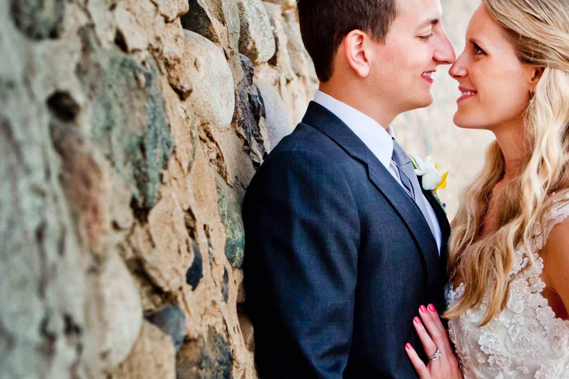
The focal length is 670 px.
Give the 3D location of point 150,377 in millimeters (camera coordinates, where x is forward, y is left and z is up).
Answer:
(1180, 231, -327)

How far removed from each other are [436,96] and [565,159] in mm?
4730

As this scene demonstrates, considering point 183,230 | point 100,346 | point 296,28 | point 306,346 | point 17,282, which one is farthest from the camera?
point 296,28

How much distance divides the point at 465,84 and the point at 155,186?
57.6 inches

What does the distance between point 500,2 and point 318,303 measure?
4.13 ft

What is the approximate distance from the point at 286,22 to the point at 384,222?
1.96 meters

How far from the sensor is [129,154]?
3.95 ft

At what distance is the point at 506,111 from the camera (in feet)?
7.60

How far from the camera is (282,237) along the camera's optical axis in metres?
1.86

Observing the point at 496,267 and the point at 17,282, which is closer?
the point at 17,282

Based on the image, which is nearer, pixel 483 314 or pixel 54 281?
pixel 54 281

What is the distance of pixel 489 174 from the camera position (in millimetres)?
2642

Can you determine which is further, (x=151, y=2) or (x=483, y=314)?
(x=483, y=314)

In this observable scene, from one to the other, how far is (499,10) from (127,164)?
158cm

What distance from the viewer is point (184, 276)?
4.56ft

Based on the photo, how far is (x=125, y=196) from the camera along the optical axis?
3.86ft

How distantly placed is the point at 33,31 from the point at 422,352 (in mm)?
1614

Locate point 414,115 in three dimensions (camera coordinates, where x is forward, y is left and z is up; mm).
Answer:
(6130, -1215, 693)

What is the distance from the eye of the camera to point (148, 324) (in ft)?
4.03

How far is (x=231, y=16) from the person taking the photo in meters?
2.28

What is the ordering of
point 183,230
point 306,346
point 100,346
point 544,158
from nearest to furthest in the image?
point 100,346
point 183,230
point 306,346
point 544,158

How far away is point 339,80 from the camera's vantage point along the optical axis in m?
2.36

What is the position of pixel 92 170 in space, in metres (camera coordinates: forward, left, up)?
(1.06, 0.30, 0.03)
